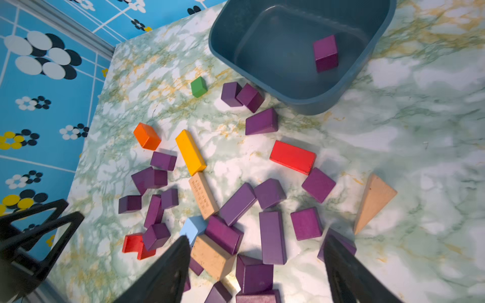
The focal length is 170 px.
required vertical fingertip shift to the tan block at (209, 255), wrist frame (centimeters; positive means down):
14.4
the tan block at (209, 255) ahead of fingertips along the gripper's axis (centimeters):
8.7
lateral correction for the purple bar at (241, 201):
left
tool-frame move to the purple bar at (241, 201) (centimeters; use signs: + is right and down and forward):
[-1.7, 9.1, 13.0]
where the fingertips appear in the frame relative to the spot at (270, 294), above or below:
above
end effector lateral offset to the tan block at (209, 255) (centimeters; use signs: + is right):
-6.1
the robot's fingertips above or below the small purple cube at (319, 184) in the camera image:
below
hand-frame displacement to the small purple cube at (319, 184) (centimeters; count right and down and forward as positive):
[7.8, 3.8, 10.0]
